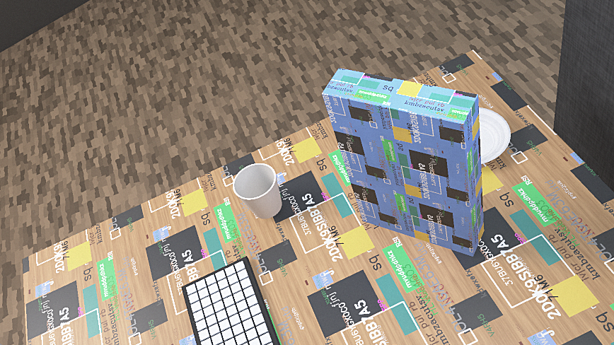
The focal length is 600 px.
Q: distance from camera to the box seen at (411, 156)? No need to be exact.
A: 0.84 meters, roughly.
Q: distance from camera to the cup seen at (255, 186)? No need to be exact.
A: 1.15 meters, roughly.
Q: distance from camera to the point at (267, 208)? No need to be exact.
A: 1.11 meters, roughly.
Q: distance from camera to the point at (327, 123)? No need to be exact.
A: 1.25 meters, roughly.
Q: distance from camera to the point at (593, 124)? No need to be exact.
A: 1.41 meters, roughly.
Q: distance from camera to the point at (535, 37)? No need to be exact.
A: 2.23 meters, roughly.
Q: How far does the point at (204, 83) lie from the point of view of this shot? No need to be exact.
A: Depth: 2.56 meters.
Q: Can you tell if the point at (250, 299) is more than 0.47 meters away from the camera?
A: Yep
